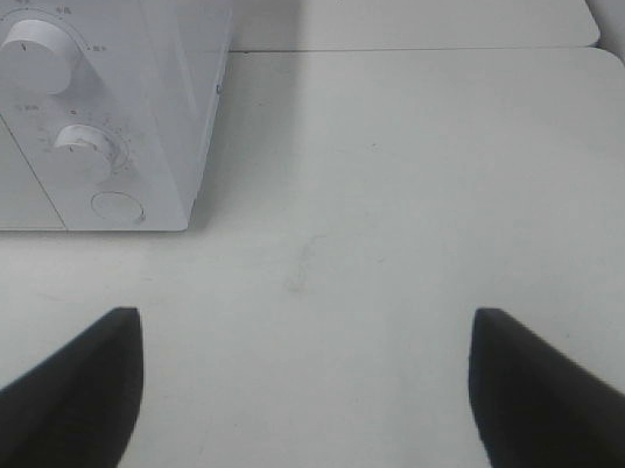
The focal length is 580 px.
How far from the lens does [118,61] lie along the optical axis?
31.2 cm

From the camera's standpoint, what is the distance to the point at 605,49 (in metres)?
0.60

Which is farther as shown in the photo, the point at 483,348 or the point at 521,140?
the point at 521,140

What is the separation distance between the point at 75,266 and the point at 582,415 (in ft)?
1.36

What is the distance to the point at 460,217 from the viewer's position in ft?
1.51

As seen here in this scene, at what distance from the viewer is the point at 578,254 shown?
0.44m

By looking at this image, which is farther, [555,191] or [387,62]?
[387,62]

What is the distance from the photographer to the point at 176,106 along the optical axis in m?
0.39

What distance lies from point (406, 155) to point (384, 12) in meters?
0.22

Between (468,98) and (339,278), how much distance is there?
0.24m

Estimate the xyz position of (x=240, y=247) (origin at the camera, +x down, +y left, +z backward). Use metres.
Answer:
(0.010, 0.055, -0.445)

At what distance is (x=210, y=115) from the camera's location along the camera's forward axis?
0.49 meters

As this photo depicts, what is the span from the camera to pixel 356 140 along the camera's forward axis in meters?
0.52

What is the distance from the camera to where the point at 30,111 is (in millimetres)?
343

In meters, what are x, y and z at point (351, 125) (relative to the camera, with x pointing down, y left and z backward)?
(-0.100, -0.036, -0.526)

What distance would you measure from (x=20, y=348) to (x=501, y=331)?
37.3 cm

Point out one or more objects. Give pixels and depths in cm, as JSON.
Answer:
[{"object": "dials", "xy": [34, 50], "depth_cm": 28.9}]

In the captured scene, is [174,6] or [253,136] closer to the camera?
[174,6]
